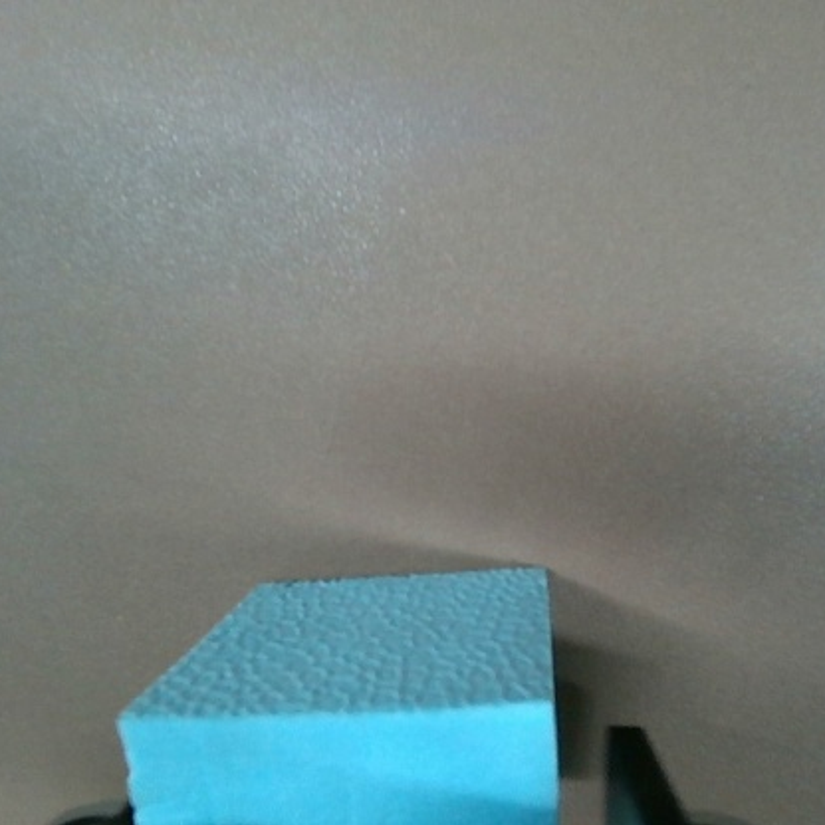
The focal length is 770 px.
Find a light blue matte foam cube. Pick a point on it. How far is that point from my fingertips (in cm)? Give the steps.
Where the fingertips would meet: at (420, 775), depth ≈ 16.4 cm
Light blue matte foam cube: at (346, 782), depth ≈ 9.8 cm
Forward = object depth - fingertip depth = 9.8 - 16.4 = -6.6 cm
Right of the fingertips ≈ -0.5 cm
Down from the fingertips ≈ -2.4 cm
Straight-line distance = √(forward² + right² + down²) = √((-6.6)² + (-0.5)² + (-2.4)²) = 7.0 cm
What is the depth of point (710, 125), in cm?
13.4
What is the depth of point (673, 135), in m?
0.14
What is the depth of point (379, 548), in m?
0.15
